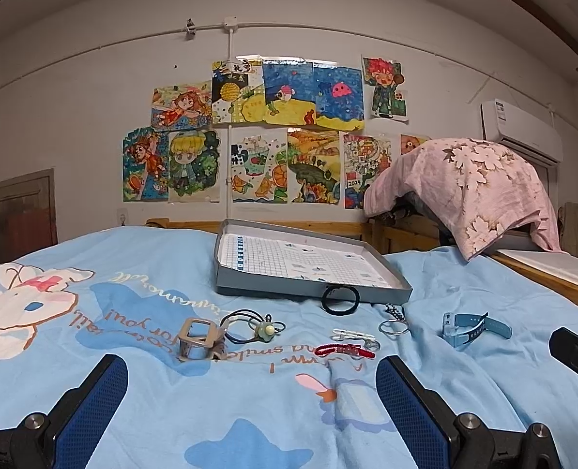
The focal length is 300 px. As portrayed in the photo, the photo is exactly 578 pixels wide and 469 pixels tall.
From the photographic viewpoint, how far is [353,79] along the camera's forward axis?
1369 millimetres

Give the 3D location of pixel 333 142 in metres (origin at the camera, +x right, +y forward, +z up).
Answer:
(0.221, 1.399, 0.451)

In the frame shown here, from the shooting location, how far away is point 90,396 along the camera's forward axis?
0.064 m

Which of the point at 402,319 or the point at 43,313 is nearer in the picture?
the point at 43,313

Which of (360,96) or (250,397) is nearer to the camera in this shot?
(250,397)

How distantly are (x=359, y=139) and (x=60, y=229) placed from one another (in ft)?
5.475

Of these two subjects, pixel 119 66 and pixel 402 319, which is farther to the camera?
pixel 119 66

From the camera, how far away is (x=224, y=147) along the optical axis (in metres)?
1.353

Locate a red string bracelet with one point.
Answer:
[342,351]

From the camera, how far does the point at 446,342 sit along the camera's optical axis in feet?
1.111

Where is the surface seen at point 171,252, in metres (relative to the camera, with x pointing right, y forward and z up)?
(-0.209, 0.503, -0.029)

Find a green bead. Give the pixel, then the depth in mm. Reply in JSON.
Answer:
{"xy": [266, 330], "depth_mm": 351}

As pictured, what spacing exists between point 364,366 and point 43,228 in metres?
1.808

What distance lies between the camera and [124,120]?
1.280 meters

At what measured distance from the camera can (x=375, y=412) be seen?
216 millimetres

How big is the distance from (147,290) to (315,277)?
0.295 meters

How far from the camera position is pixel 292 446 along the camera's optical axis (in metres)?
0.177

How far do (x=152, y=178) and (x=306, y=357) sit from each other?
1.300 metres

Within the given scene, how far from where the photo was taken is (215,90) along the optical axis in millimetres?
1313
